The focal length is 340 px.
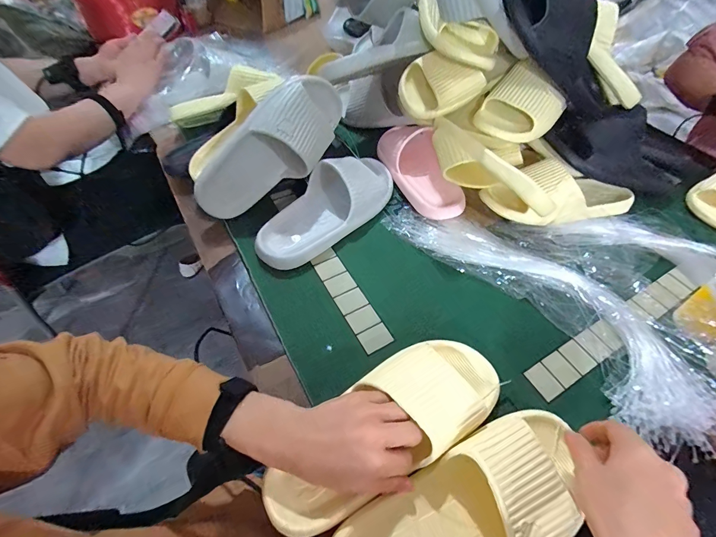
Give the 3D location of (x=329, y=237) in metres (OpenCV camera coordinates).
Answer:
(-0.043, -0.046, 0.508)

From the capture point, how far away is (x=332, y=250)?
1.665ft

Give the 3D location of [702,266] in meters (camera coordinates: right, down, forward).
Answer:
(0.502, -0.003, 0.492)

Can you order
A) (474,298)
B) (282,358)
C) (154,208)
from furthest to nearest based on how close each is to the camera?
(154,208), (474,298), (282,358)

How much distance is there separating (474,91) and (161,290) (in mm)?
1203

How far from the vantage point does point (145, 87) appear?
77.6cm

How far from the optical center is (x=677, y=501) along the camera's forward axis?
0.234 m

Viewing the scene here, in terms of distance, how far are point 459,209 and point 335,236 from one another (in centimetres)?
20.1

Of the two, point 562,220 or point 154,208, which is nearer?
point 562,220

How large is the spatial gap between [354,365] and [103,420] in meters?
0.246

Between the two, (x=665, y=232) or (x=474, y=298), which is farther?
(x=665, y=232)

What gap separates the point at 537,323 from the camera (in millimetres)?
449

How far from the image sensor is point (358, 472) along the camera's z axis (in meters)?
0.281

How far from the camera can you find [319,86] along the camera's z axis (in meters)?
0.501

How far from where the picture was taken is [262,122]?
461 mm

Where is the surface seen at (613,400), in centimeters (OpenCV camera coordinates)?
(28.7, 14.9, 38.0)

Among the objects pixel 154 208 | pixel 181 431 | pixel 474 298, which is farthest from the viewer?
pixel 154 208

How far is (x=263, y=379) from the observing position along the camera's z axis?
398mm

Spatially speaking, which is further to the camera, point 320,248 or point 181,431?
point 320,248

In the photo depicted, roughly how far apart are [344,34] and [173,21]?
1.399ft

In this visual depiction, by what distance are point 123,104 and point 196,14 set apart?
0.390m

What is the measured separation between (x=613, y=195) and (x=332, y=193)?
18.04 inches

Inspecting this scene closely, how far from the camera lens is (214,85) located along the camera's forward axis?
2.559 feet
